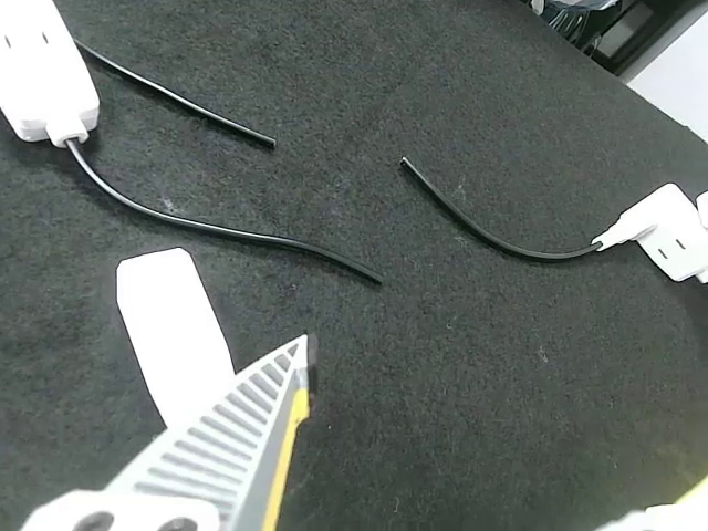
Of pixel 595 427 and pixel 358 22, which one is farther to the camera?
pixel 358 22

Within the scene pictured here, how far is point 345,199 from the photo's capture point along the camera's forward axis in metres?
0.219

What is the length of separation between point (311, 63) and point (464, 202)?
102 mm

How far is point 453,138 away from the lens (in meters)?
0.265

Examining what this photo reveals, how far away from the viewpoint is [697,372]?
0.258 m

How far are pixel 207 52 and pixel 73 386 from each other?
0.153 m

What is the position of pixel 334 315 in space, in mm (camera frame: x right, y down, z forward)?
(-3, 21, 192)

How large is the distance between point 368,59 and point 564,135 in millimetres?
130

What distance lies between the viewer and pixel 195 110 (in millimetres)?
210

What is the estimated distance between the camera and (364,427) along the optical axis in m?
0.178

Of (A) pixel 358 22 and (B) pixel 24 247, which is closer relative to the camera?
(B) pixel 24 247

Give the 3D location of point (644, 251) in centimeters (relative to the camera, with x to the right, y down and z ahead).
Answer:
(17.1, -0.6, 28.5)

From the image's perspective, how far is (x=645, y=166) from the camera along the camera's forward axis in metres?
0.325

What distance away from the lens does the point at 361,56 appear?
0.266 meters

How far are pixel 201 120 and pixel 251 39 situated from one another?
5.9cm

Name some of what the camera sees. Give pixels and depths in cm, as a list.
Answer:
- white connector (658,227): 27.6 cm

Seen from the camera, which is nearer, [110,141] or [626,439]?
[110,141]

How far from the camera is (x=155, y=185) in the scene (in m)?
0.188
